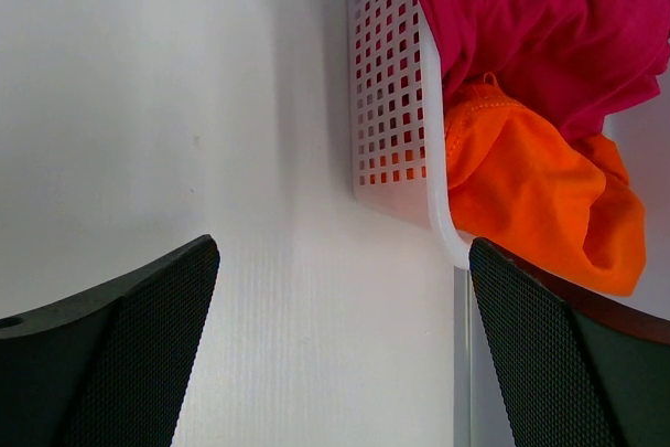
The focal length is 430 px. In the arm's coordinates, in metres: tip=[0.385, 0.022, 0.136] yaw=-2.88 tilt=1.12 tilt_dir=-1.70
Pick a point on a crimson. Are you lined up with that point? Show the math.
Crimson: pixel (536, 6)
Where the gripper would land, going straight down: (208, 242)
Offset right in the image ≈ 0.122 m
Offset up in the image ≈ 0.128 m
Image right, in the arm's axes = (cos(yaw), sin(yaw)) = (cos(-2.88), sin(-2.88)) = (-0.966, -0.259)
Image up, in the arm's axes = (-sin(yaw), cos(yaw)) = (0.259, -0.966)
Move = offset right * image right + offset up * image up = 0.122 * (-0.966, -0.259) + 0.128 * (0.259, -0.966) = (-0.085, -0.155) m
Goal = tip + move = (0.385, 0.022) + (-0.085, -0.155) = (0.300, -0.133) m
Distance to move = sqrt((-0.085)^2 + (-0.155)^2) = 0.177 m
Lined up (within 0.02 m)? 0.177 >= 0.02, so no
